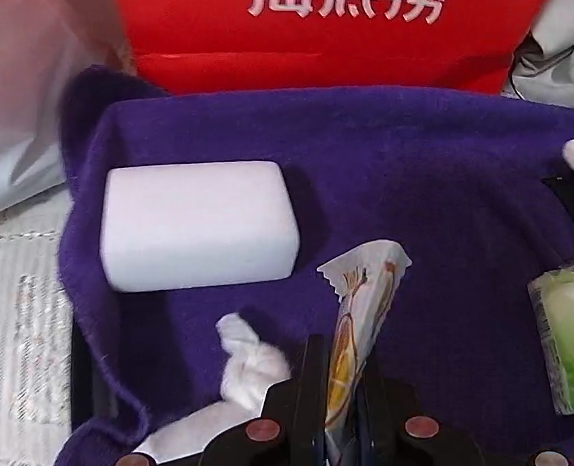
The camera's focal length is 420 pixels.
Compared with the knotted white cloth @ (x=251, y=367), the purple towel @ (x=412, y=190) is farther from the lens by 7 cm.
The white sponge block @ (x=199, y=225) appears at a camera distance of 17 cm.
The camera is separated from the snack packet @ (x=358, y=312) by 10 cm.
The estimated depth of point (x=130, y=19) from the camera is 18 cm.
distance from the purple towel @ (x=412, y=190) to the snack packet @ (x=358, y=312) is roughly 14 cm
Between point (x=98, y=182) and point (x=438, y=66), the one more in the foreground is point (x=98, y=182).
